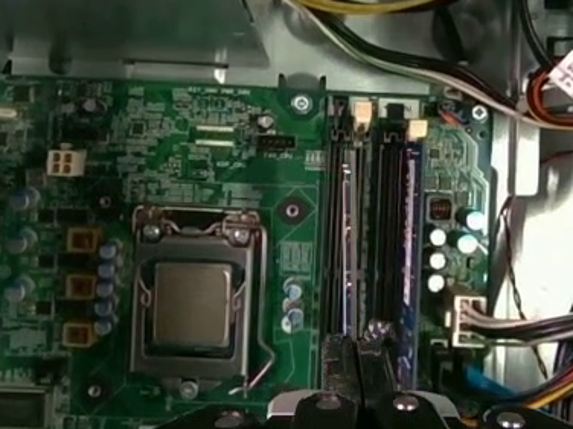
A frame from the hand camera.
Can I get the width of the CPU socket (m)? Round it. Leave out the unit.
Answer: 0.05
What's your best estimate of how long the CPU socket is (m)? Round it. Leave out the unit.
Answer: 0.07
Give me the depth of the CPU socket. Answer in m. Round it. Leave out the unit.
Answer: 0.24
